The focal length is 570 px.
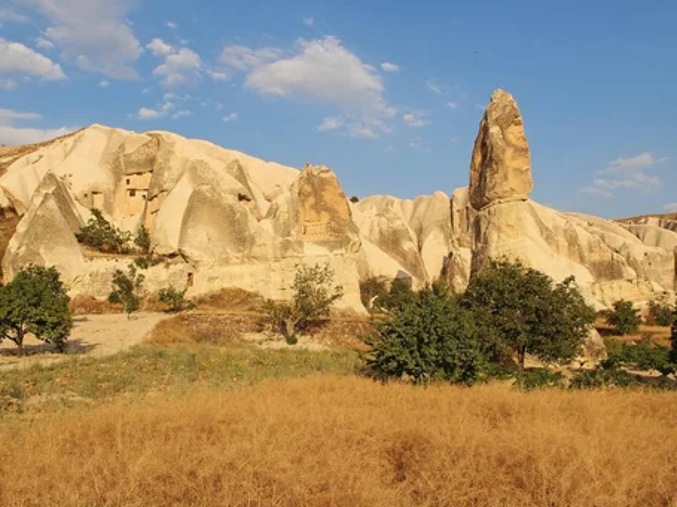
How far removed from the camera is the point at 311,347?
65.6ft

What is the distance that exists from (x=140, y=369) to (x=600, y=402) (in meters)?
8.94

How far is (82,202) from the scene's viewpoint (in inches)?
1326

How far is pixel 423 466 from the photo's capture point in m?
5.08

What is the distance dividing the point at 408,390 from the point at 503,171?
19.9m

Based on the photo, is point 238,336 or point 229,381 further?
point 238,336

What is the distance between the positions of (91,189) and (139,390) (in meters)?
27.8

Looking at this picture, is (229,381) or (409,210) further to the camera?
(409,210)

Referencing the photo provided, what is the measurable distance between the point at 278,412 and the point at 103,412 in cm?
204

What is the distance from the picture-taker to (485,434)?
5561 mm

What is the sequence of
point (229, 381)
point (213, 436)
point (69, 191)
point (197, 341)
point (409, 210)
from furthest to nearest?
1. point (409, 210)
2. point (69, 191)
3. point (197, 341)
4. point (229, 381)
5. point (213, 436)

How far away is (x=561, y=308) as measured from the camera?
15.0 meters

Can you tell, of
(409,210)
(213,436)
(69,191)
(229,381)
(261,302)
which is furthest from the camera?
(409,210)

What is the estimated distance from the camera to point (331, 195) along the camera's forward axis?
27605 mm

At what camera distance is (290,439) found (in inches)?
215

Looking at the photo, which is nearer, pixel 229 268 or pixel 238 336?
pixel 238 336

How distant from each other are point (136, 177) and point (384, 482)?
32.9m

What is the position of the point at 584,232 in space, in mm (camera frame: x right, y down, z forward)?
(16409, -1389, 38276)

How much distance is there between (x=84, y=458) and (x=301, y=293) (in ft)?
56.5

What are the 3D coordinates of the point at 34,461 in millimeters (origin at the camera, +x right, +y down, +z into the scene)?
(-2577, 1769, 4849)

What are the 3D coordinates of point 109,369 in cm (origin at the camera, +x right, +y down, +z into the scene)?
(-480, 243, 1198)

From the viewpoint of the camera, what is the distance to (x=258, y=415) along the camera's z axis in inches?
251

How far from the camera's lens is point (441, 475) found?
4.83 m
